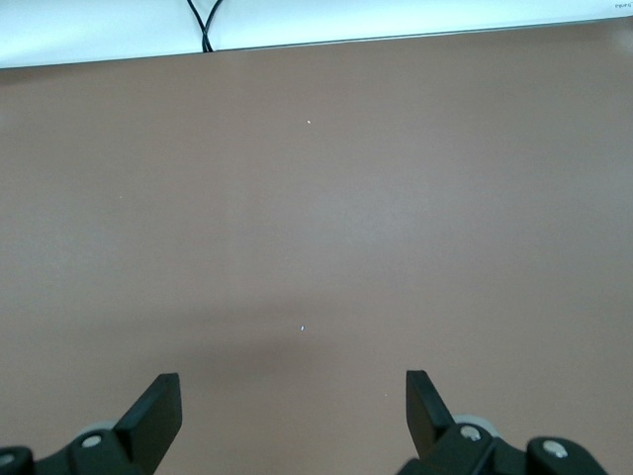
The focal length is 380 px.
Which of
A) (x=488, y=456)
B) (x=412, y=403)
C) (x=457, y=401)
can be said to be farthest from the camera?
(x=457, y=401)

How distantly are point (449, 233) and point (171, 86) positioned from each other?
20.90 inches

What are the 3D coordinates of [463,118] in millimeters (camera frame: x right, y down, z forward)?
(244, -204, 643)

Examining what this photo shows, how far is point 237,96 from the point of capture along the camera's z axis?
64.6cm

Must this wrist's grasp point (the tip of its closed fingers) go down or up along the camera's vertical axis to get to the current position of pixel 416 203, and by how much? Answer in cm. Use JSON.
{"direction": "up", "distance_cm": 11.9}

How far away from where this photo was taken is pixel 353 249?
0.637 m

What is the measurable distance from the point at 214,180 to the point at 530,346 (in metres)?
0.595

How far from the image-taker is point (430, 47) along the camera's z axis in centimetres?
64.9

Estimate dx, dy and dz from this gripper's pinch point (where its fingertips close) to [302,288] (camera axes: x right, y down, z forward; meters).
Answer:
(-0.017, 0.022, 0.471)

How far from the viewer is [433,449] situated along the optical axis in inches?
4.02

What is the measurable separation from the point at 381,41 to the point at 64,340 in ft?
2.409

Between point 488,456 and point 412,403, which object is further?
point 412,403

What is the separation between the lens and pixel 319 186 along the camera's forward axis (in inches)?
25.21

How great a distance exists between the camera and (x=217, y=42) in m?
0.648

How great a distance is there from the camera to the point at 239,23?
64.9 cm

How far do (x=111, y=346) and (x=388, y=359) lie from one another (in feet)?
1.508

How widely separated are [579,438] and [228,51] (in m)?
0.871

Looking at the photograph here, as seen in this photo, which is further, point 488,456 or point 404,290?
point 404,290

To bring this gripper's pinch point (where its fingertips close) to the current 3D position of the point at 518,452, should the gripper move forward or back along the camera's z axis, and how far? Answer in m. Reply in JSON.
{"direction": "back", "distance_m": 0.061}

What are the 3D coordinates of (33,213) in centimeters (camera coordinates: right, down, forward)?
(-48.3, -4.4, 64.0)

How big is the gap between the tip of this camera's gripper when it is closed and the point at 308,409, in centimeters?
51.3

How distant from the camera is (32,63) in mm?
649

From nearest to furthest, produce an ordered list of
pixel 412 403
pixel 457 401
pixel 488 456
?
pixel 488 456 < pixel 412 403 < pixel 457 401

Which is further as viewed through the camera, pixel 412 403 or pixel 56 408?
pixel 56 408

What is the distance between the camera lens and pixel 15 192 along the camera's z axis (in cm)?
64.1

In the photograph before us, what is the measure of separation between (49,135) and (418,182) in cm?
63.0

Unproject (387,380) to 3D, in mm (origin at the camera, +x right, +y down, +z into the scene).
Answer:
(112, 233, 628)
